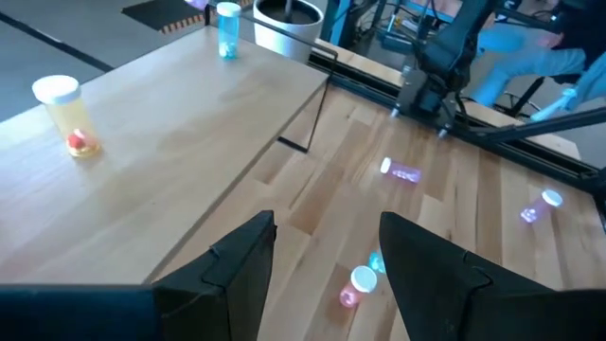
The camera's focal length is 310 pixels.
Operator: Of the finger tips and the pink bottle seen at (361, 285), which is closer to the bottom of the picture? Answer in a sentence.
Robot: The pink bottle seen at (361, 285) is closer to the bottom edge than the finger tips.
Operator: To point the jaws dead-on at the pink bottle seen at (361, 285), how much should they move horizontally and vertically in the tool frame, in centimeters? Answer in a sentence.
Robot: In the wrist camera view, aligning the jaws with the pink bottle seen at (361, 285) takes a move of 4.8 centimetres to the right and 16.3 centimetres down.
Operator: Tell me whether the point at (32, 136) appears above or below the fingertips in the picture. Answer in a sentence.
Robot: The point at (32, 136) appears above the fingertips in the picture.
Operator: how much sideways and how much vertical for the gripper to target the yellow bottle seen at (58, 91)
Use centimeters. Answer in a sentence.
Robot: The lateral and vertical move bringing the gripper in line with the yellow bottle seen at (58, 91) is 18.1 centimetres to the left and 3.7 centimetres up.
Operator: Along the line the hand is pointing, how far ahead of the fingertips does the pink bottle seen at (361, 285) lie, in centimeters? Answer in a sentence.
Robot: Only counting the approach direction, the pink bottle seen at (361, 285) is forward of the fingertip plane by 16.3 centimetres.
